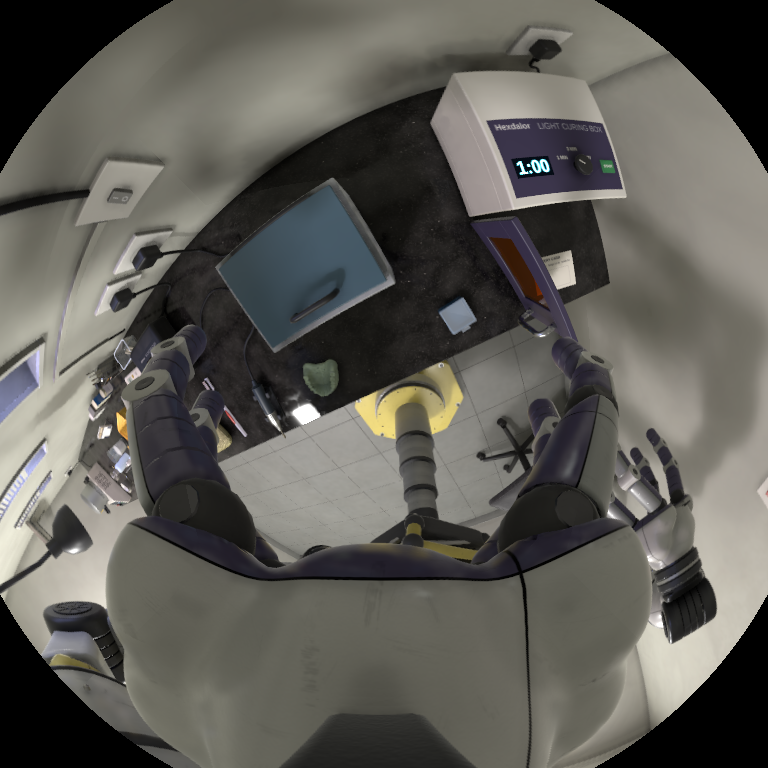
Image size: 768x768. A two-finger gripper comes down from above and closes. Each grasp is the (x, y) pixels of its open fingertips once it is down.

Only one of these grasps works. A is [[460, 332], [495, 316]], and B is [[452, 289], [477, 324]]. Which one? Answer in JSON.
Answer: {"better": "B", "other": "misses"}

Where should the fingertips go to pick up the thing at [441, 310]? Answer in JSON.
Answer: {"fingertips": [[440, 324], [472, 303]]}

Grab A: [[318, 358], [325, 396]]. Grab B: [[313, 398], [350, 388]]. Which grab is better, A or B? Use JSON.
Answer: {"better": "A", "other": "slips"}

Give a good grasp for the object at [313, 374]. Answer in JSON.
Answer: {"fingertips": [[300, 367], [341, 384]]}

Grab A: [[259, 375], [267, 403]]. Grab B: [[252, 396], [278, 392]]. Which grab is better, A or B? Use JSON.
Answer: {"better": "B", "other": "finger_hits_object"}

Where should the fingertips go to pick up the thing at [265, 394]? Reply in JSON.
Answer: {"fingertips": [[251, 399], [282, 393]]}

